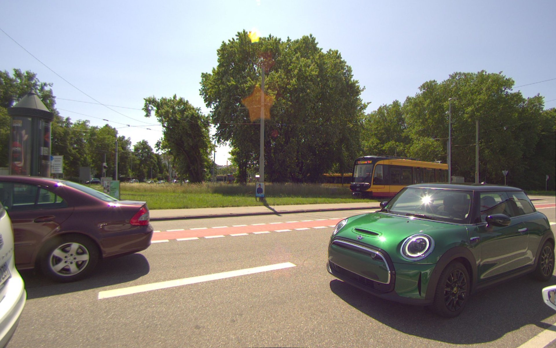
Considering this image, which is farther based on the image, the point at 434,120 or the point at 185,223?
the point at 434,120

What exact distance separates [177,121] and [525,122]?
192 feet

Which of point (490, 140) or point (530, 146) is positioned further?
point (530, 146)

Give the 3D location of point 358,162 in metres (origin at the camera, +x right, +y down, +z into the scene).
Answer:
(6.65, -1.09, 24.10)

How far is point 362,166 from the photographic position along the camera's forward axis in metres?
24.7

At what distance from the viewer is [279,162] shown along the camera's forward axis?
36.3 meters

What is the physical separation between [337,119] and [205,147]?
1863 centimetres

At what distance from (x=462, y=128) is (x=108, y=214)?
59138mm

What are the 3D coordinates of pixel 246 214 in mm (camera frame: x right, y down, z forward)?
(-1520, 1643, 12863)

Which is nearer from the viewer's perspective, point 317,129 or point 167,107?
point 317,129

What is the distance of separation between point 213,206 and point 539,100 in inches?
2506

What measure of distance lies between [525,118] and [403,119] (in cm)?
3000

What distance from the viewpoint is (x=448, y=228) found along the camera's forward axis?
132 inches

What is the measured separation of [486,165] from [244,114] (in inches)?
1814

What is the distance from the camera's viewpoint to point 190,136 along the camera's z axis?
38833 mm

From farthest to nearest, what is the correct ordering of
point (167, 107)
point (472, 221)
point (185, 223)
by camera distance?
point (167, 107) > point (185, 223) > point (472, 221)

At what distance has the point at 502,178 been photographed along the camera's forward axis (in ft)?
170

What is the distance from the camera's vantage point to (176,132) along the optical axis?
39.4 metres

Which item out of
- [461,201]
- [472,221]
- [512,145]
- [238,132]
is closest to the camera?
[472,221]

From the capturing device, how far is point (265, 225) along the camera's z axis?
9.10 m

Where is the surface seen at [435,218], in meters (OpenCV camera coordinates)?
(1.98, 0.51, 3.63)

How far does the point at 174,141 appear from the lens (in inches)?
1554

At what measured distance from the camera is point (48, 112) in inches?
547
